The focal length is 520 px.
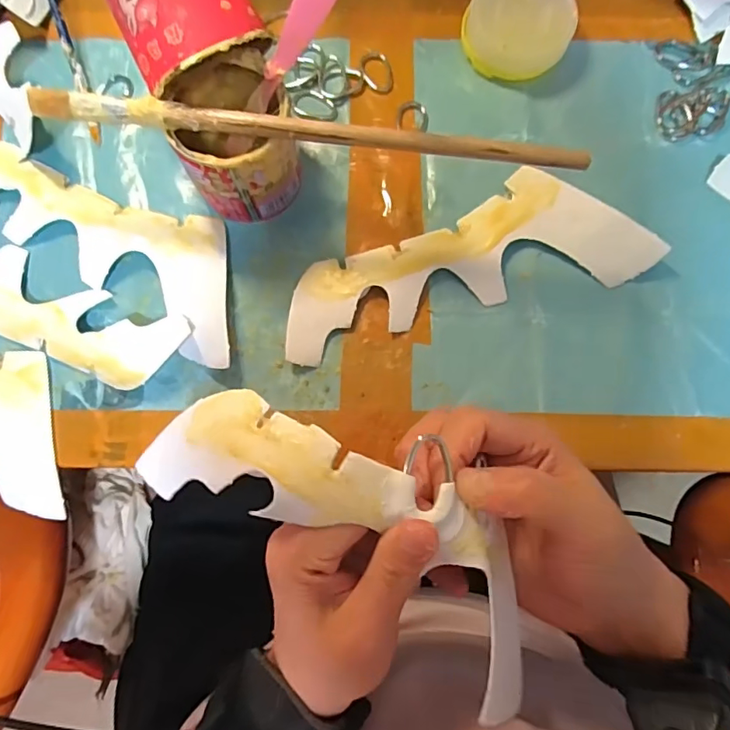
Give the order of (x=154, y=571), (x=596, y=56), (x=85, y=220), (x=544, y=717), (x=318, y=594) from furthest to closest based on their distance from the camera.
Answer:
1. (x=154, y=571)
2. (x=596, y=56)
3. (x=85, y=220)
4. (x=544, y=717)
5. (x=318, y=594)

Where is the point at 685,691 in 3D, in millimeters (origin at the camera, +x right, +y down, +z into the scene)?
(125, 128, 204)

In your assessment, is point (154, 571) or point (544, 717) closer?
point (544, 717)

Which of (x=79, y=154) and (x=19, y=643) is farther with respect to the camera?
(x=19, y=643)

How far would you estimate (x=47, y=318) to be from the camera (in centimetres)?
30.2

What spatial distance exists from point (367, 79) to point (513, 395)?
221mm

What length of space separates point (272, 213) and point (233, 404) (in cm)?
14.6

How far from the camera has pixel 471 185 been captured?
33.0 cm

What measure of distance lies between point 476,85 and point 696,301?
19.4 centimetres

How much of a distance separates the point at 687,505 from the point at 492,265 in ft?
0.85

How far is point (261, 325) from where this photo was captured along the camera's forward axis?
0.32 m

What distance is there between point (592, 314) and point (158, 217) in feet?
0.88

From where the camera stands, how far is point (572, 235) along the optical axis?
315mm

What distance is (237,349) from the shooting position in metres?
0.31

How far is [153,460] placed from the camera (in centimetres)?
22.5

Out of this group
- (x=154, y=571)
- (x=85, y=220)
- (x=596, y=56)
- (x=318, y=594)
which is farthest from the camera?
(x=154, y=571)

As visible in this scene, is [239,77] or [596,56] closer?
[239,77]

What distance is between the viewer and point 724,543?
0.38 meters

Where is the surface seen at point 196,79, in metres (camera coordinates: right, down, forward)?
(-0.088, -0.149, 0.273)

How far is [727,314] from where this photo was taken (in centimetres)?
31.9

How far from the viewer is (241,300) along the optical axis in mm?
313

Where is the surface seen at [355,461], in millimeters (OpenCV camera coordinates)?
(-4, 37, 199)

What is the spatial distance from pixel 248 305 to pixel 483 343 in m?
0.14
